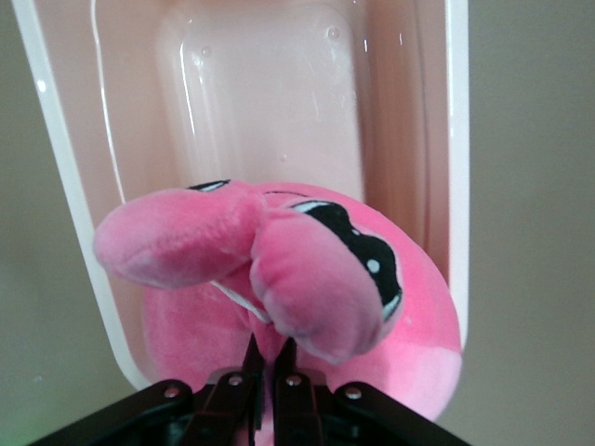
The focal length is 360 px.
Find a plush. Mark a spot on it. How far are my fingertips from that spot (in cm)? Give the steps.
Where the fingertips would meet: at (276, 355), depth ≈ 16.4 cm
Plush: at (273, 262), depth ≈ 13.4 cm
Ahead = object depth - fingertip depth = 13.4 - 16.4 = -3.0 cm
Right of the fingertips ≈ 0.1 cm
Down from the fingertips ≈ -4.6 cm
Total distance = √(ahead² + right² + down²) = √((-3.0)² + 0.1² + (-4.6)²) = 5.5 cm
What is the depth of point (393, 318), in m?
0.14
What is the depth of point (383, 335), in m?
0.14
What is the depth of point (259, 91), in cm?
32.9
